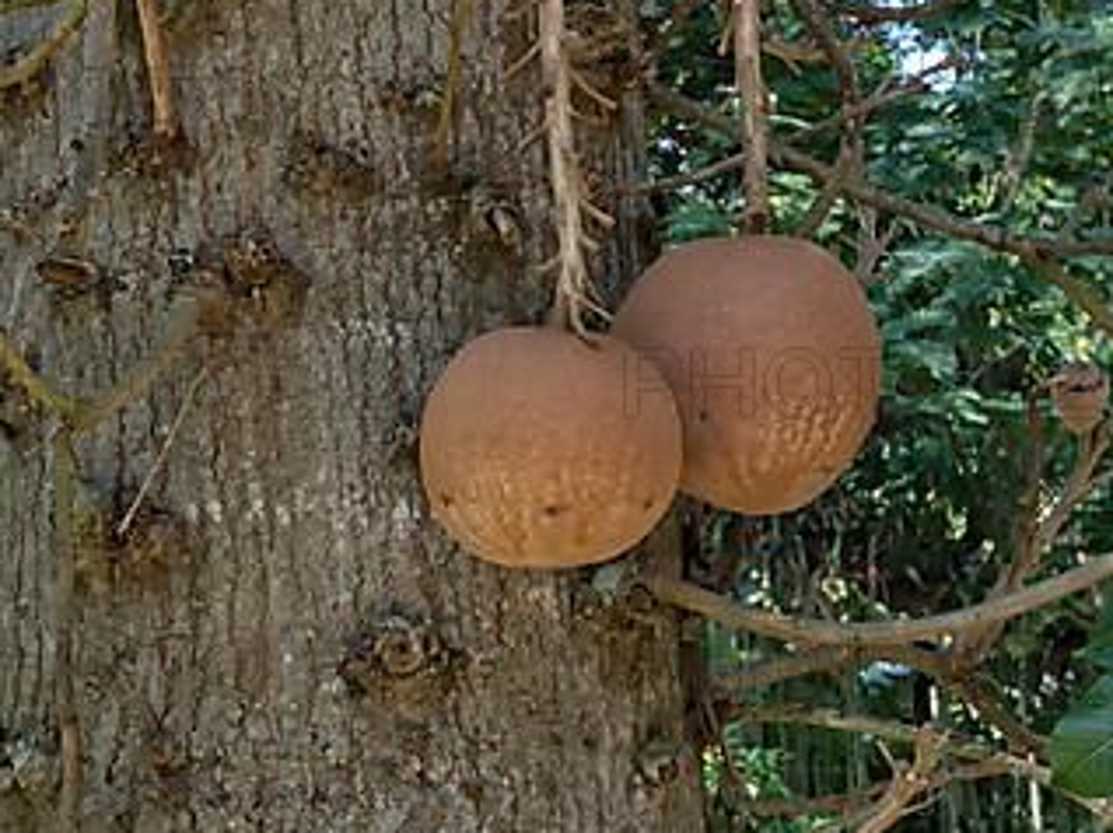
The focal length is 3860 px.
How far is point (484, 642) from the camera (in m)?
2.557
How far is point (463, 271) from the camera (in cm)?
262.7
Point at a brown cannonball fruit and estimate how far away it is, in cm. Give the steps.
Pixel: (761, 365)
Edges: (715, 243), (806, 502)
Size in the image = √((806 - 715)² + (502 - 243)²) = 275 px
True size ≈ 18.1 cm
Depth = focal length × true size / size in the image = 3860 × 18.1 / 275 = 254.1 cm
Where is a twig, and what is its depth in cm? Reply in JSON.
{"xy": [932, 621], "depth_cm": 246.9}
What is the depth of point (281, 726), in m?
2.534
